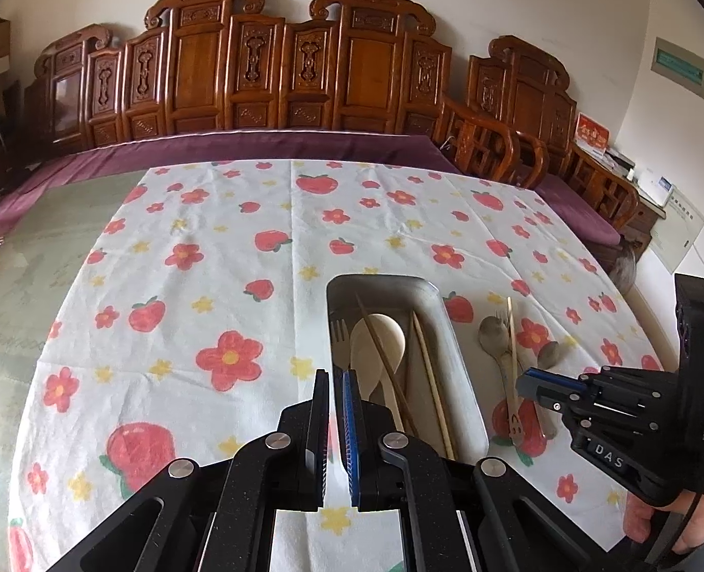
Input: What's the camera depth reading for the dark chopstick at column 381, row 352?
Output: 29.4 cm.
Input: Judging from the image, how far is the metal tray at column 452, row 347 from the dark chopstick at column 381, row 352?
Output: 7.0 cm.
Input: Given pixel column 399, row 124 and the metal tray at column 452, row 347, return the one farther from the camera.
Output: Pixel column 399, row 124.
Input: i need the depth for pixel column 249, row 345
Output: 31.0 cm.
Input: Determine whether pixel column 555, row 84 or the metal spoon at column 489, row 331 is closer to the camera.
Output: The metal spoon at column 489, row 331.
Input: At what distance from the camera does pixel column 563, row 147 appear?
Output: 130.5 cm.
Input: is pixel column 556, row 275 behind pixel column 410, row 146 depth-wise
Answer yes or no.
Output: No.
